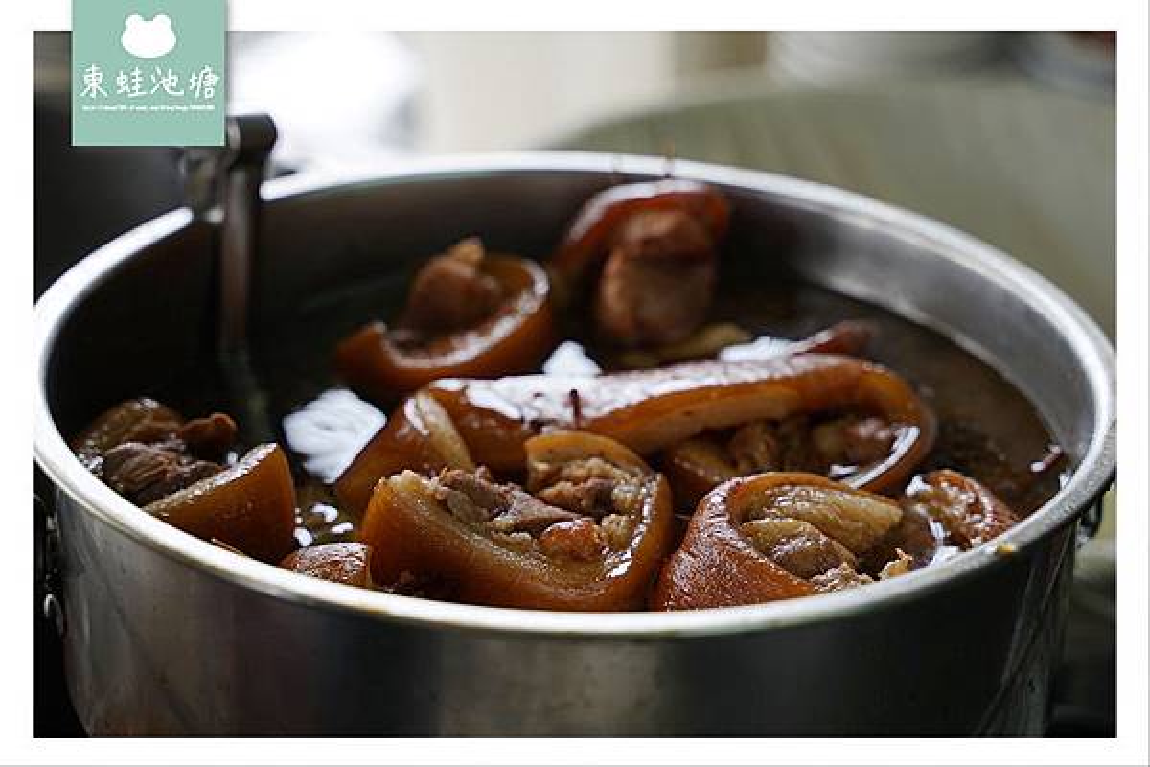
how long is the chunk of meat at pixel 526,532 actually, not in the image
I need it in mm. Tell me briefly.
101mm or so.
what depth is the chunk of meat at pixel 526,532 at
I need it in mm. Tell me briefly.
Depth: 830mm.
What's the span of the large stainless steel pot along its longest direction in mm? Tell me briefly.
Estimated 335mm.
